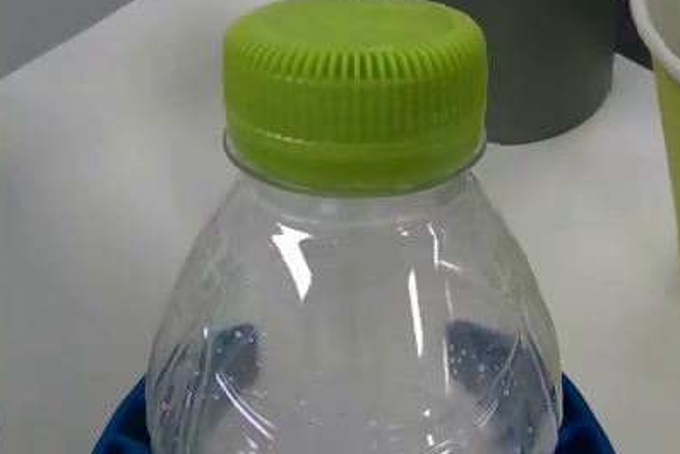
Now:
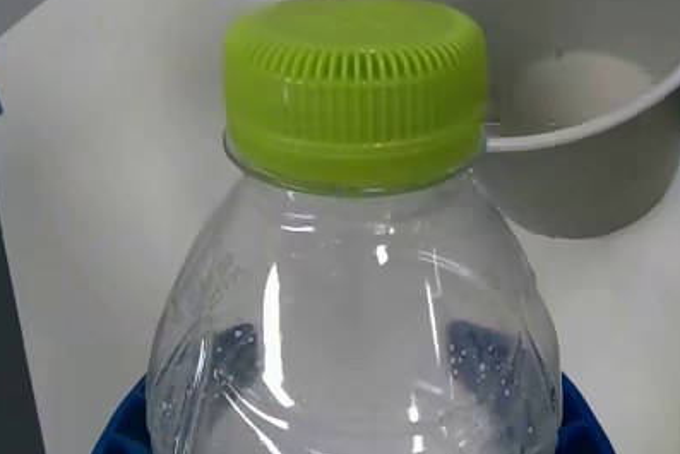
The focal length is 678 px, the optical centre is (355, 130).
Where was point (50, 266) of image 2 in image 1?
[21, 242]
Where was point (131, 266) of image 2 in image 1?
[109, 228]
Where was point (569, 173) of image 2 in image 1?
out of view
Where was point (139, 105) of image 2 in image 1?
[128, 112]
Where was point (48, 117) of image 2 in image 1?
[34, 133]
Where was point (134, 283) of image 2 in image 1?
[111, 241]
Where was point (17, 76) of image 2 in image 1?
[6, 108]
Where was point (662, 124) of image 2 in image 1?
out of view
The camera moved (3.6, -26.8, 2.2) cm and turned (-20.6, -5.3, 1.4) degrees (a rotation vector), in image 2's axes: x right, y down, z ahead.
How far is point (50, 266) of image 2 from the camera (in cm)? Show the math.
Match in image 1: (21, 242)
Lens distortion: small
With the camera's turn undone = (21, 242) rotated by (20.6, 5.3, -1.4) degrees = (95, 3)
Disparity in y = 3 - 266 = -263 px
Pixels from centre = 3 - 130 = -127 px
Depth = (focal length × move down - pixels from centre × move ahead) / disparity = (678 × (-26.8) - (-127) × 2.2) / (-263) = (-18170.4 - (-279.4)) / (-263) = -17891 / (-263) = 68.0 cm
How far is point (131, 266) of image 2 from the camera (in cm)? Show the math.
Match in image 1: (109, 228)
Lens distortion: small
With the camera's turn undone = (109, 228) rotated by (20.6, 5.3, -1.4) degrees = (175, -13)
Disparity in y = -13 - 266 = -279 px
Pixels from centre = -13 - 130 = -143 px
Depth = (focal length × move down - pixels from centre × move ahead) / disparity = (678 × (-26.8) - (-143) × 2.2) / (-279) = (-18170.4 - (-314.6)) / (-279) = -17855.8 / (-279) = 64.0 cm
